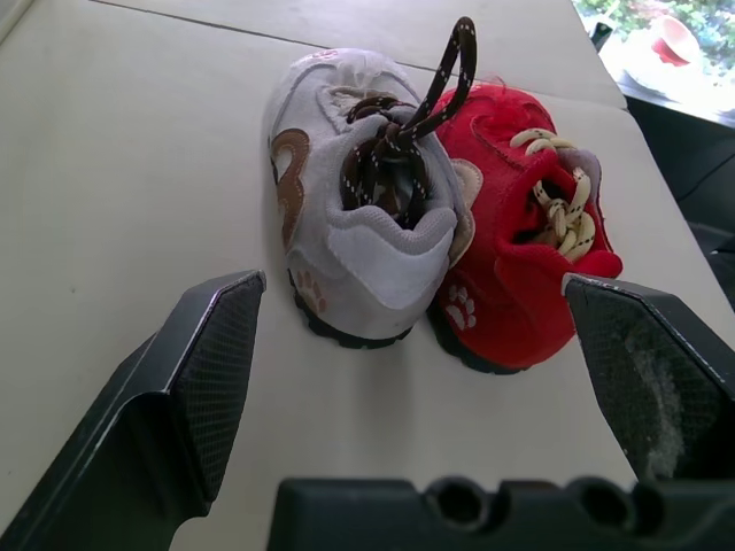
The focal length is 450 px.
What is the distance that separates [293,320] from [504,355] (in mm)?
80

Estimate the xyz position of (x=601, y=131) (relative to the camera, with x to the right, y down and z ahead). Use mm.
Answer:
(154, -97, 294)

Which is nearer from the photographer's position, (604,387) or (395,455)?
(604,387)

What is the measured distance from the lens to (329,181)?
0.144 metres

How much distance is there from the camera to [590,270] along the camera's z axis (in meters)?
0.151

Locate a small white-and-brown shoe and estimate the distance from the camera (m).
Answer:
(346, 219), 0.136 m

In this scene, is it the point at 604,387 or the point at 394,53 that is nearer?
the point at 604,387

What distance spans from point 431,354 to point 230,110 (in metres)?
0.152

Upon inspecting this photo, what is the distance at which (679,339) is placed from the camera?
66 mm

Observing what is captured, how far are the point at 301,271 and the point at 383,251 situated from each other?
3.5 cm

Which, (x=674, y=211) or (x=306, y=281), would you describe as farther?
(x=674, y=211)

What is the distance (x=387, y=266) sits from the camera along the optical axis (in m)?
0.142

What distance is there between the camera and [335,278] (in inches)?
5.88

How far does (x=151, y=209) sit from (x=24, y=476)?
0.101 metres

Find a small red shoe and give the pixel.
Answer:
(517, 254)

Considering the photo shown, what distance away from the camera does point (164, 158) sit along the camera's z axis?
0.194 m

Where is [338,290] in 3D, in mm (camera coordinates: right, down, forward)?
(-11, 5, 152)

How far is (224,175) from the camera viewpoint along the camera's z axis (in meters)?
0.197

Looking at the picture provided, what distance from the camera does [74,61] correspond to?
0.702ft
